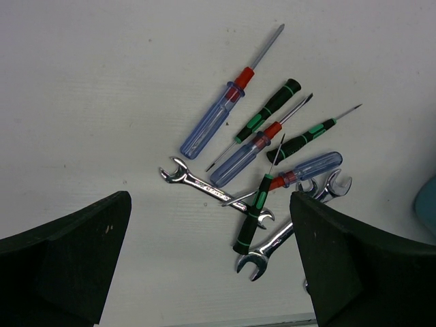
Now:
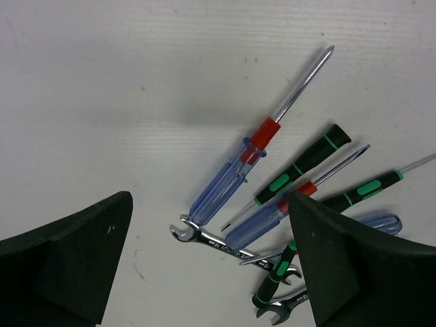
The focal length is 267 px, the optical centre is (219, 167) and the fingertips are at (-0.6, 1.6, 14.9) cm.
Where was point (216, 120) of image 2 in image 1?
[205, 70]
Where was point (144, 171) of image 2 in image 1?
[142, 111]
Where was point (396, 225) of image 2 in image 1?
[338, 158]
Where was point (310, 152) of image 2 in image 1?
[275, 97]
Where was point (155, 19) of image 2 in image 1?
out of view
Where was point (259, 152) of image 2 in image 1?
[239, 92]
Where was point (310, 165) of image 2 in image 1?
[276, 105]
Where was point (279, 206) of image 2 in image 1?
[254, 141]
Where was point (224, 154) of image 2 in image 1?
[211, 99]
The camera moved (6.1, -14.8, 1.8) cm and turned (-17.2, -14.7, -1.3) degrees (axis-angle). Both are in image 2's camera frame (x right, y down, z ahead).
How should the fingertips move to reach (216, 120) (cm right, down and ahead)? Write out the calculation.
Same point in image 1: (205, 70)
Lens distortion: small
Without the rotation = (205, 70) rotated by (17.2, 14.7, 1.3) degrees = (282, -39)
Shift in y = -39 - 120 = -159 px
Pixels from centre = -39 - 167 = -206 px
Depth = (focal length · move down - pixels from centre · move ahead) / shift = (267 · (-14.8) - (-206) · 1.8) / (-159) = (-3951.6 - (-370.8)) / (-159) = -3580.8 / (-159) = 22.5 cm
Right of the camera = (x - centre x) · depth / focal length = (216 - 219) · 22.5 / 267 = -0.3 cm
Down from the camera = (y - centre y) · depth / focal length = (120 - 167) · 22.5 / 267 = -4.0 cm
From the fingertips = (right, down, depth) - fingertips = (-0.3, -4.0, 22.5) - (-0.6, 1.6, 14.9) = (0.3, -5.6, 7.6) cm
Between the fingers? no
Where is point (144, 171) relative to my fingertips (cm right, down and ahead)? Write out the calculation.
Same point in image 1: (142, 111)
Lens distortion: small
Without the rotation = (142, 111) rotated by (17.2, 14.7, 1.3) degrees = (211, 22)
Shift in y = 22 - 171 = -149 px
Pixels from centre = 22 - 167 = -145 px
Depth = (focal length · move down - pixels from centre · move ahead) / shift = (267 · (-14.8) - (-145) · 1.8) / (-149) = (-3951.6 - (-261)) / (-149) = -3690.6 / (-149) = 24.8 cm
Right of the camera = (x - centre x) · depth / focal length = (144 - 219) · 24.8 / 267 = -7.0 cm
Down from the camera = (y - centre y) · depth / focal length = (171 - 167) · 24.8 / 267 = 0.4 cm
From the fingertips = (right, down, depth) - fingertips = (-7.0, 0.4, 24.8) - (-0.6, 1.6, 14.9) = (-6.4, -1.2, 9.9) cm
Between the fingers? no
